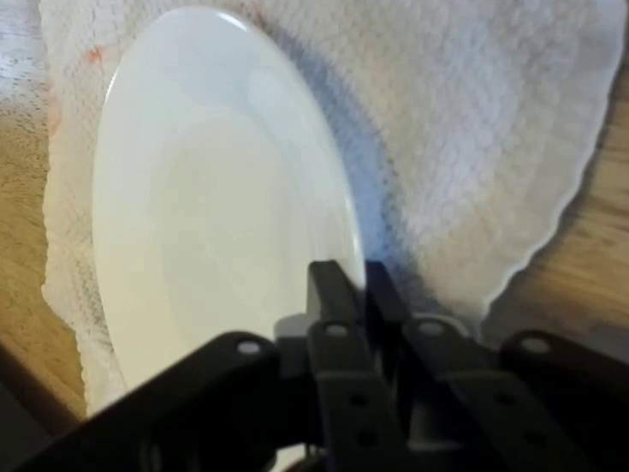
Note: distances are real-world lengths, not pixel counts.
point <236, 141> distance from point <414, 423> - 12.1 cm.
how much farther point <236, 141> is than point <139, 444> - 12.4 cm.
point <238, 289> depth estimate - 22.7 cm.
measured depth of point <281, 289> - 21.2 cm.
